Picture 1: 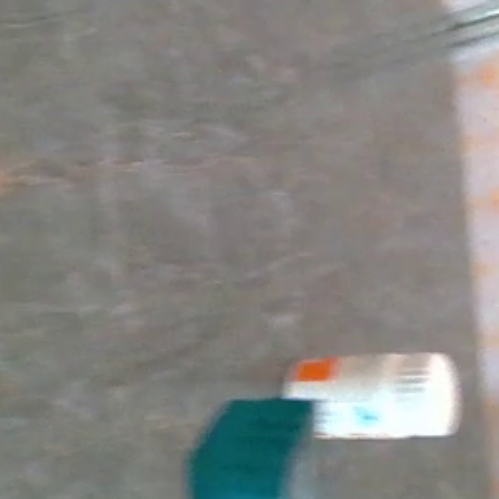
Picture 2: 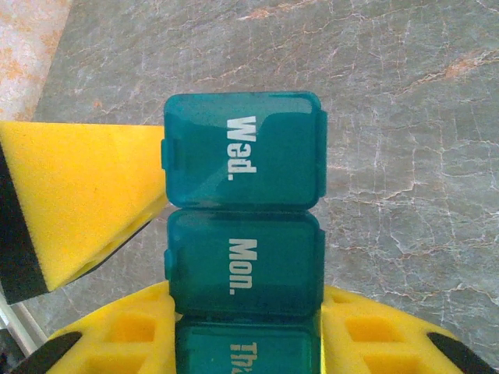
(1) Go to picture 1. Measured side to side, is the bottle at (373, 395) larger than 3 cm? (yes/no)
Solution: Yes.
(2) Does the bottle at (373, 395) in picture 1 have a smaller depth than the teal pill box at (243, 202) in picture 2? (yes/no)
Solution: No.
